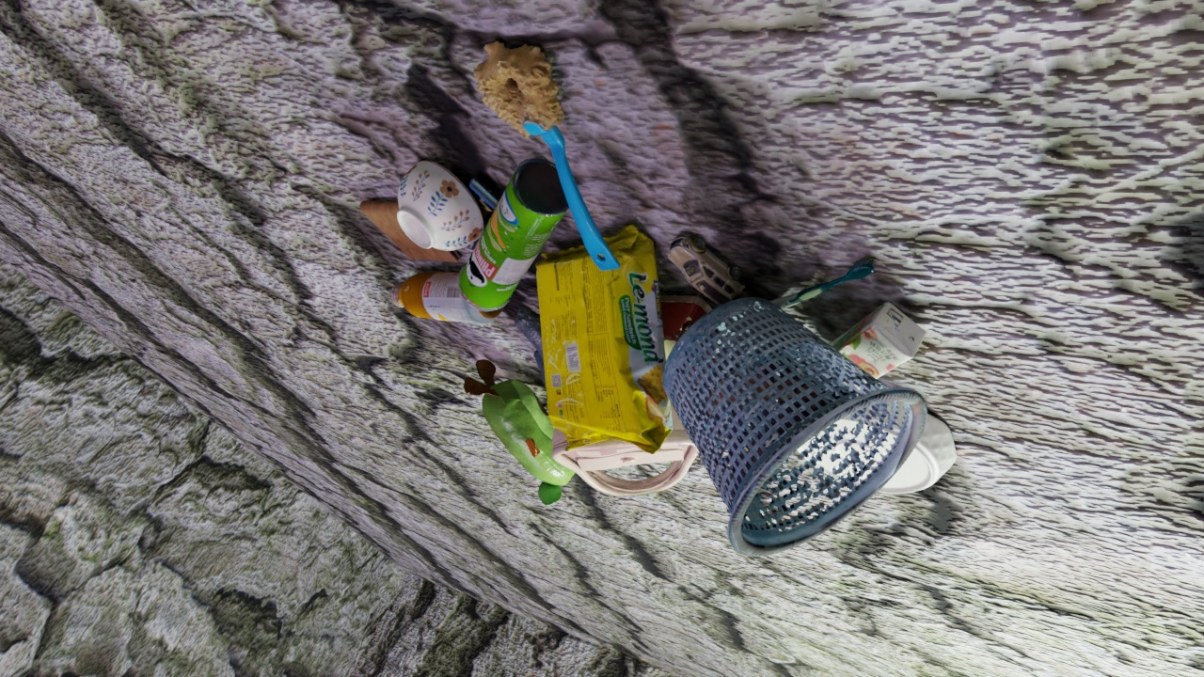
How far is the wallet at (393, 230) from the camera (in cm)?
114.3
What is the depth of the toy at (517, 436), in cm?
135.2
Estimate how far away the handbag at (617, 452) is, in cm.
118.0
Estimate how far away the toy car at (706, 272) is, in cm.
91.6
